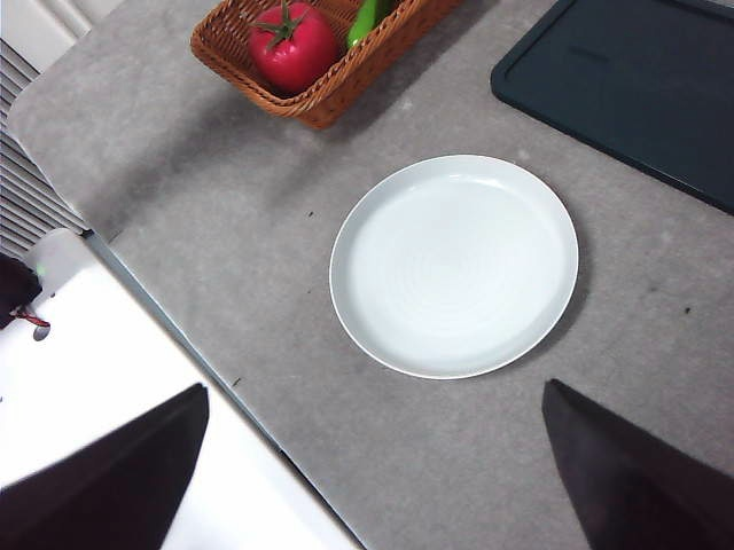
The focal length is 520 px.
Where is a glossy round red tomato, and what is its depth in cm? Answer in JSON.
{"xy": [293, 47], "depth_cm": 47.7}
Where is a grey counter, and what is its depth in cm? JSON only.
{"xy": [208, 195], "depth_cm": 51.1}
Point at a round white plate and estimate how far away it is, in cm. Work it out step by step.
Pixel: (455, 267)
Endpoints: (329, 267), (578, 267)
Apparent size = 578 - 329 = 249 px
Real size: about 18.5 cm
Depth = focal length * real size / apparent size = 520 * 18.5 / 249 = 38.6 cm
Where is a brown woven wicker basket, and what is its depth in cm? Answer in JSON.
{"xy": [334, 94], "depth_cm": 46.8}
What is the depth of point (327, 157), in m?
0.487
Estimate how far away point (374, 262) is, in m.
0.418
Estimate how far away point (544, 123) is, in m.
0.432
